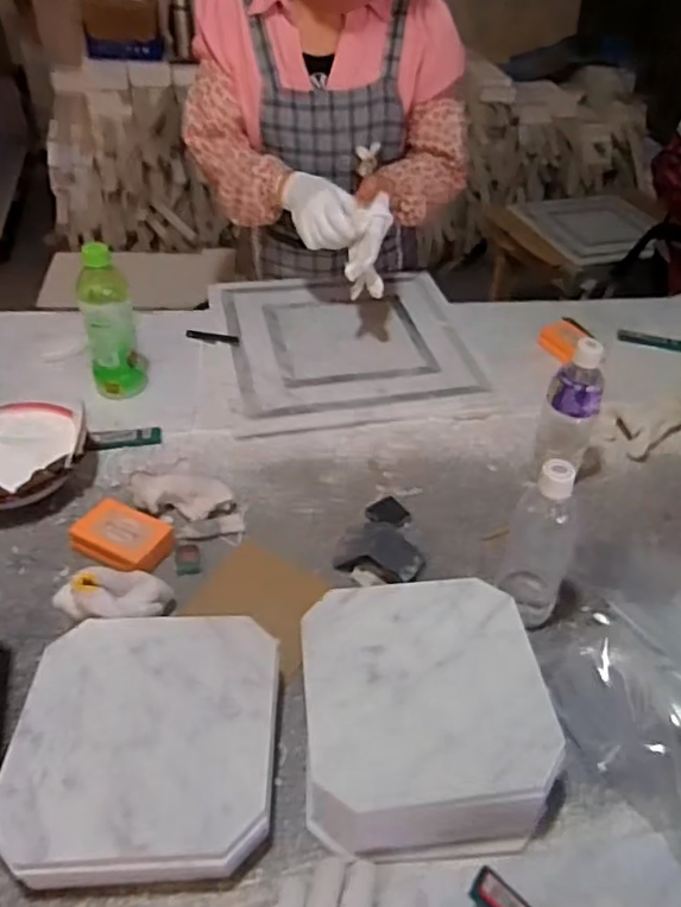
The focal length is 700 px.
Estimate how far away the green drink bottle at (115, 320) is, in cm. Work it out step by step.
Edges: (91, 241), (125, 399)
Actual size ≈ 20.8 cm
Size in the image = √((125 - 91)² + (399 - 241)²) = 162 px
Distance = focal length · actual size / size in the image = 700 · 20.8 / 162 = 89.9 cm
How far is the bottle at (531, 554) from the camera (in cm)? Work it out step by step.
Edges: (566, 459), (525, 627)
Actual size ≈ 17.2 cm
Size in the image = √((566 - 525)² + (627 - 459)²) = 173 px
Distance = focal length · actual size / size in the image = 700 · 17.2 / 173 = 69.6 cm
